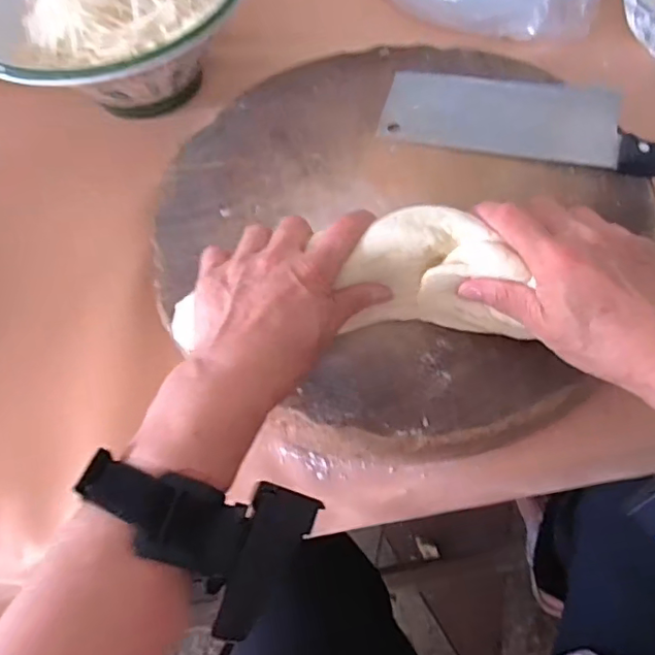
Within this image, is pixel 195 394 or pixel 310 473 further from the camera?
pixel 310 473

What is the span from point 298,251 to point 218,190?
0.150 metres

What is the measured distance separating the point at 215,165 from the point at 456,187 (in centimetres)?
18.7

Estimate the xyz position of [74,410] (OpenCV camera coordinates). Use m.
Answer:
(-0.173, 0.059, 0.431)

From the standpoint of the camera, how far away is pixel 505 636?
897 mm

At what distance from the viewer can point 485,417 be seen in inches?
13.11

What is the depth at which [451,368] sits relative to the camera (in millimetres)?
350

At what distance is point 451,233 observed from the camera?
32.7cm

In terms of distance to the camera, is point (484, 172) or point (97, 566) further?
point (484, 172)

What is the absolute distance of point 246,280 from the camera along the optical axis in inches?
12.72

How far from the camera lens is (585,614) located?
1.573 feet

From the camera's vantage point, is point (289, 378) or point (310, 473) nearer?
point (289, 378)

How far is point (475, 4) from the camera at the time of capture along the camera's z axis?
52.6 centimetres

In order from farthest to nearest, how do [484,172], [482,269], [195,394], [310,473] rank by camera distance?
[484,172]
[310,473]
[482,269]
[195,394]

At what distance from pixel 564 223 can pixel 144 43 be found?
360 millimetres

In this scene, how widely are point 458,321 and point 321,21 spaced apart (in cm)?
41.9

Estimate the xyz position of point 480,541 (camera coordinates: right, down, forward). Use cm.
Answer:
(28.3, 39.2, 102.2)

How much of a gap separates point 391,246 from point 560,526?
36.0 centimetres

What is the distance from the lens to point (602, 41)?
52.5cm

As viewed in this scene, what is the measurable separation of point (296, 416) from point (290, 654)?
27.3 centimetres

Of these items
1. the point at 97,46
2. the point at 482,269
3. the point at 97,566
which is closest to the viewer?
the point at 97,566

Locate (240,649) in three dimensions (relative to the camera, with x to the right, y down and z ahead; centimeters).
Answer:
(-7.0, 27.2, 49.1)

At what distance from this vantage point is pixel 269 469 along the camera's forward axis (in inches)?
14.76
